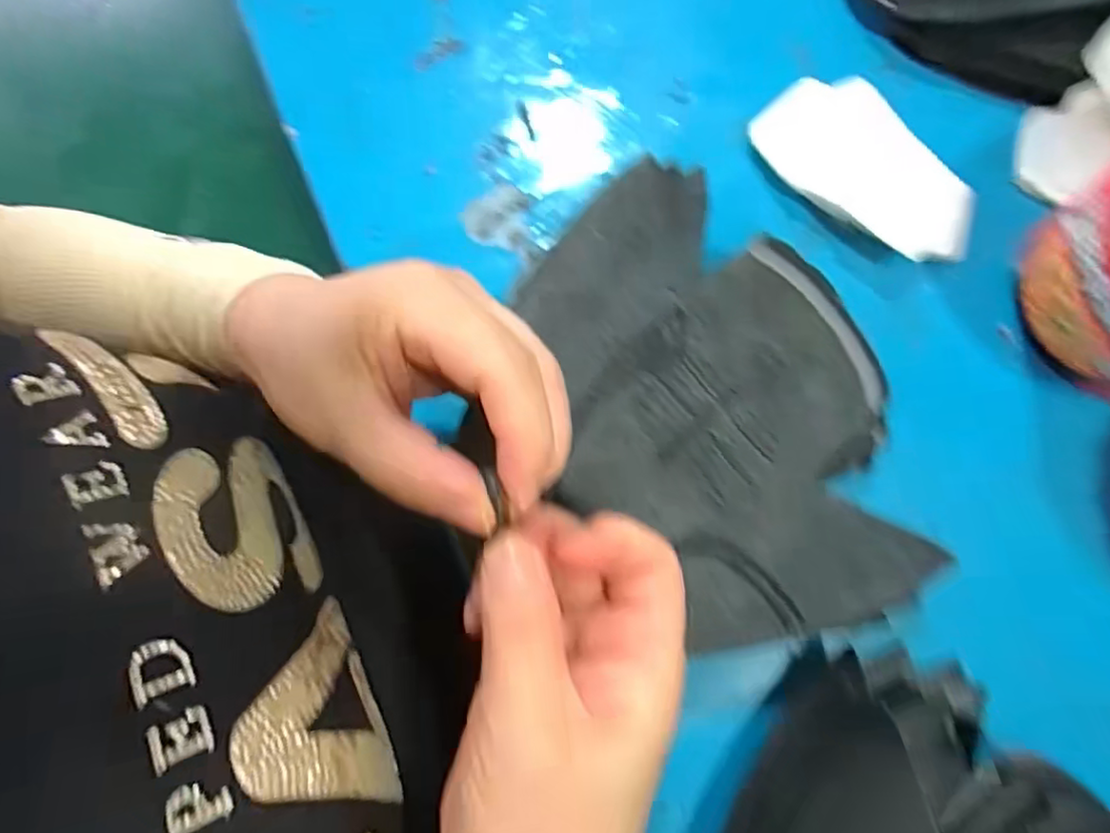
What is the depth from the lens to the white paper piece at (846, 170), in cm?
30.1
